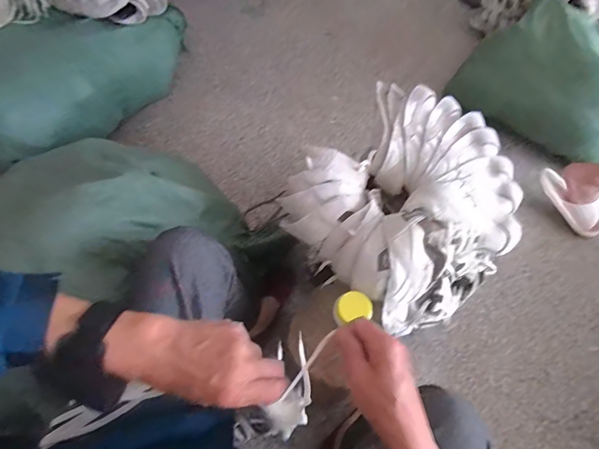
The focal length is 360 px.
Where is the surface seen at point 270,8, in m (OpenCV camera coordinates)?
(-0.127, -0.995, 1.672)

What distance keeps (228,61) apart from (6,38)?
2.228 ft

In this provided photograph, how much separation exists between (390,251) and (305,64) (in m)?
1.202

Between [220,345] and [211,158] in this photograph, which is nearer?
[220,345]

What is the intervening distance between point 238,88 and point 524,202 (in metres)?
1.123

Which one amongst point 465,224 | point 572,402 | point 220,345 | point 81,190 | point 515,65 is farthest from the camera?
point 515,65

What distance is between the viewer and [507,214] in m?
0.641

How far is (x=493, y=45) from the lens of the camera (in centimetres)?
118.9

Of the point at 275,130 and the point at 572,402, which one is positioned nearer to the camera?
the point at 572,402

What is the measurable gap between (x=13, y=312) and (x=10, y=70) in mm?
1247

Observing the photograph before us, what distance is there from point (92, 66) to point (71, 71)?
7.1 centimetres

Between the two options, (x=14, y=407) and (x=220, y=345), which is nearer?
(x=220, y=345)

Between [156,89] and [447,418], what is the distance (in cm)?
129.4

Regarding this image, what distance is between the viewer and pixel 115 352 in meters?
0.328

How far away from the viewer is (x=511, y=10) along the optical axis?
4.715 ft

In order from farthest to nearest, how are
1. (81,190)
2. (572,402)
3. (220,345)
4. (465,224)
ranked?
(572,402), (81,190), (465,224), (220,345)

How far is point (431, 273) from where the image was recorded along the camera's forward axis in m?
0.579

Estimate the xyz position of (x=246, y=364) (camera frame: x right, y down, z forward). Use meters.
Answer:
(-0.048, 0.130, 0.341)

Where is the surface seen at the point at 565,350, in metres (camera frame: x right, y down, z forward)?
(0.732, 0.346, 0.918)

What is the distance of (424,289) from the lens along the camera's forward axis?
599 millimetres

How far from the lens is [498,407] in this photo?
85.8cm

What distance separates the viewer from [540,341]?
93.3cm

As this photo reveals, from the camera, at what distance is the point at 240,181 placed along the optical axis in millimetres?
1220
